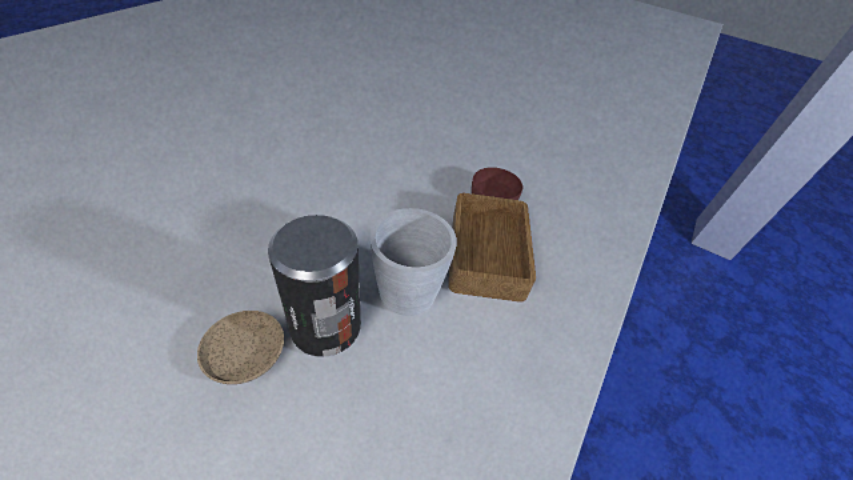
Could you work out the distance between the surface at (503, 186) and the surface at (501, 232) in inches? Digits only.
4
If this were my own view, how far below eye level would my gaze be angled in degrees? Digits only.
46
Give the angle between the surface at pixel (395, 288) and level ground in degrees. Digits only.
83
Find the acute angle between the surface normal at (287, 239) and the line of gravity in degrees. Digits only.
0
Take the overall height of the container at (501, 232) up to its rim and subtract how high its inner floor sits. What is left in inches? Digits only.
1
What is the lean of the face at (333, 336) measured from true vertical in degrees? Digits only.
0
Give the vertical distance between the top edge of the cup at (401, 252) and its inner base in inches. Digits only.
3
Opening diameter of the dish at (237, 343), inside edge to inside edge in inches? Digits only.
3
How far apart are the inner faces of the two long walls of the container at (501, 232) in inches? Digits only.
3
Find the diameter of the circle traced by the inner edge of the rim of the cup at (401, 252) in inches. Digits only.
3
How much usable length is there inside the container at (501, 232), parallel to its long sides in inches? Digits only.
5
